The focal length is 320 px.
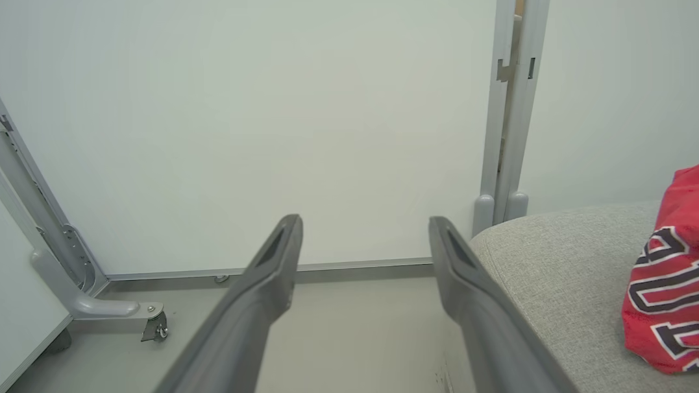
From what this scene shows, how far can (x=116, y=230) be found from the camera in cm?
74.4

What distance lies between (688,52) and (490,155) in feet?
1.203

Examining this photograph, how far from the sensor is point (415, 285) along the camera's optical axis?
0.768 meters

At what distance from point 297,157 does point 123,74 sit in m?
0.348

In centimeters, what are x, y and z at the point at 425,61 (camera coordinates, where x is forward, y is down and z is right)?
(54.9, -23.4, 13.2)

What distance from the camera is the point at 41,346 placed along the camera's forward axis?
620 millimetres

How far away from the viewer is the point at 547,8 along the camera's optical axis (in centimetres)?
50.3

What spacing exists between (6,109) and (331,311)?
2.595 ft

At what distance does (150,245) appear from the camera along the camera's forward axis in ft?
2.494

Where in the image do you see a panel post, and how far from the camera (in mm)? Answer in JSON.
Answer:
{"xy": [524, 96], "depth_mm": 569}

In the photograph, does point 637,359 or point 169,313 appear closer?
point 637,359

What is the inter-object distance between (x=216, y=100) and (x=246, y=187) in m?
0.184

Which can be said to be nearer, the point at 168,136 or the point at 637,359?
the point at 637,359

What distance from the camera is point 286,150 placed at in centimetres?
63.4

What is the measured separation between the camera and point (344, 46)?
543 mm

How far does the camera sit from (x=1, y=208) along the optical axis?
0.573 metres

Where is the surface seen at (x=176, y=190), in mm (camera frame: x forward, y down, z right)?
(686, -13, -372)

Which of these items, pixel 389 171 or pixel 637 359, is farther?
pixel 389 171
